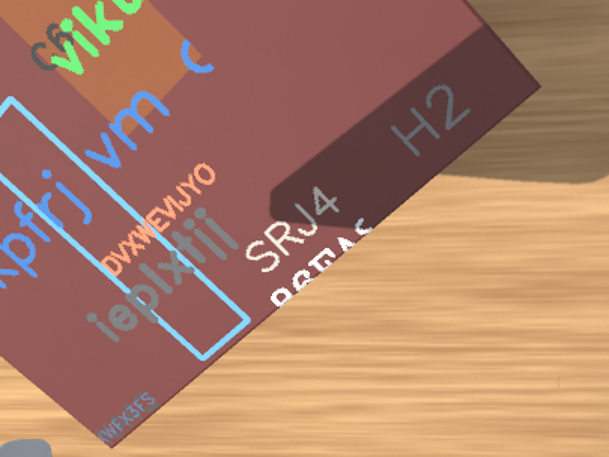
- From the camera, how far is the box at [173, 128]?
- Roughly 16.9 cm
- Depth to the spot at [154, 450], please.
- Roughly 23.7 cm
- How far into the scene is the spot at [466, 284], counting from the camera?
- Roughly 21.2 cm
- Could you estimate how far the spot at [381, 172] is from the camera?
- Roughly 17.1 cm
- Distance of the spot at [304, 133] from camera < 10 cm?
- No
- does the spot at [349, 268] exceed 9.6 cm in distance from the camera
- Yes
